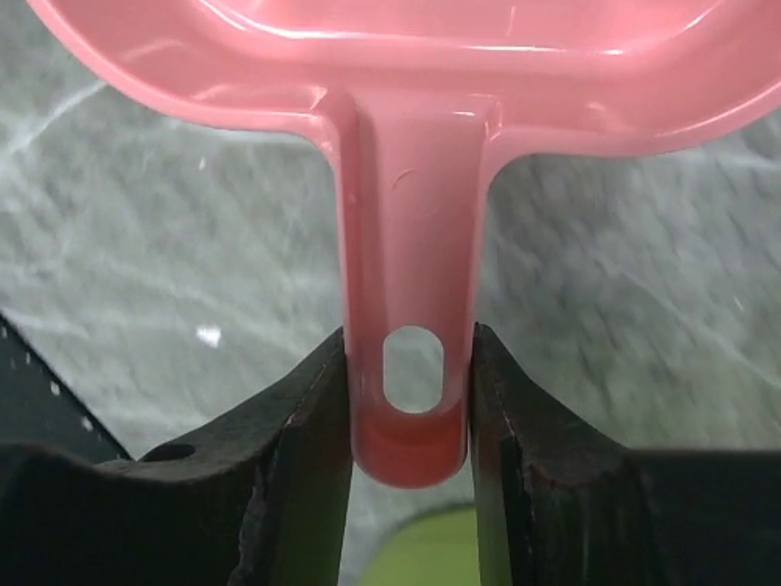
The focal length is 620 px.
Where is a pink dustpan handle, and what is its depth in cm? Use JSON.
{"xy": [410, 169], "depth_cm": 10.8}
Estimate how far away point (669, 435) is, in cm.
23.1
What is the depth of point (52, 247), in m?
0.208
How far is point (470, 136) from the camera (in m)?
0.105
